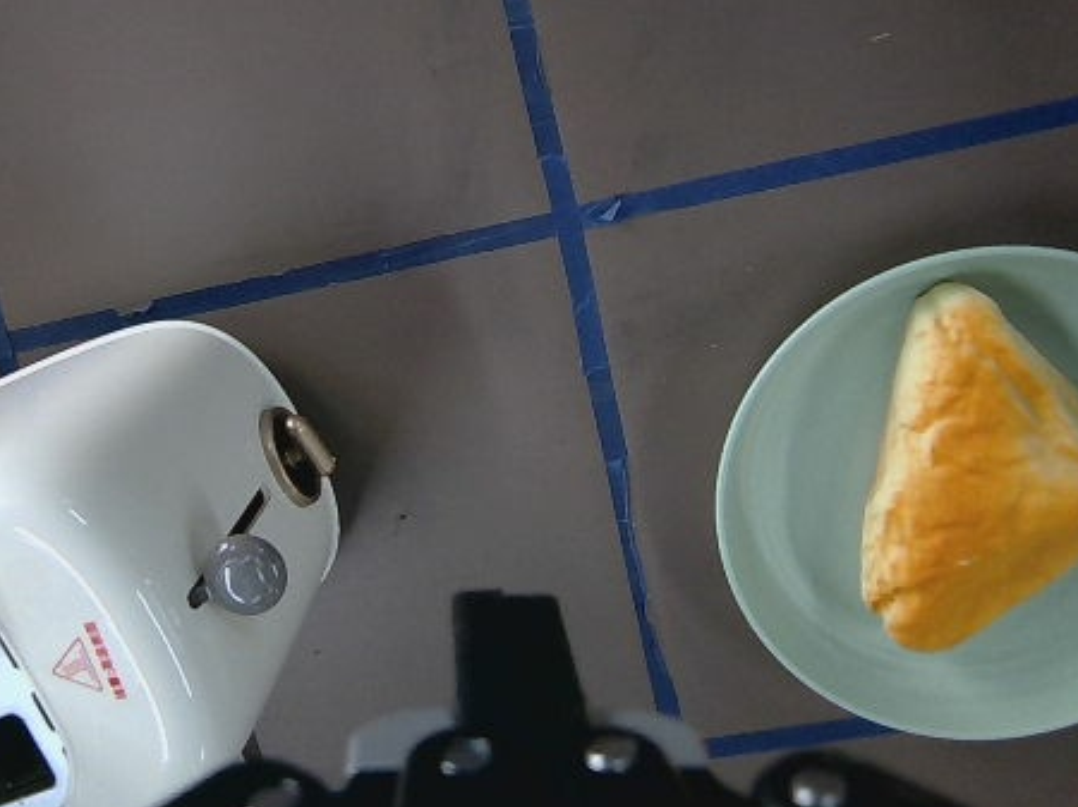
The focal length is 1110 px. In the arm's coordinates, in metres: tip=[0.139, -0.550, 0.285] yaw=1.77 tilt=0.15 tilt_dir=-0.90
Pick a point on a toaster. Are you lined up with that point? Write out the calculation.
Toaster: pixel (116, 511)
Spot straight below the gripper: (547, 292)
Offset right in the picture ≈ -0.121 m
Offset up in the picture ≈ -0.037 m
Picture right, in the arm's axes = (cos(yaw), sin(yaw)) = (cos(1.77), sin(1.77)) = (-0.198, 0.980)
Picture up, in the arm's axes = (-sin(yaw), cos(yaw)) = (-0.980, -0.198)
Move = offset right × picture right + offset up × picture up = -0.121 × (-0.198, 0.980) + (-0.037) × (-0.980, -0.198) = (0.060, -0.111) m
Goal = tip + move = (0.139, -0.550) + (0.060, -0.111) = (0.199, -0.661) m
Distance to move = √(0.060² + (-0.111)²) = 0.126 m
Lined up (within 0.02 m)? 0.126 ≥ 0.02, so no
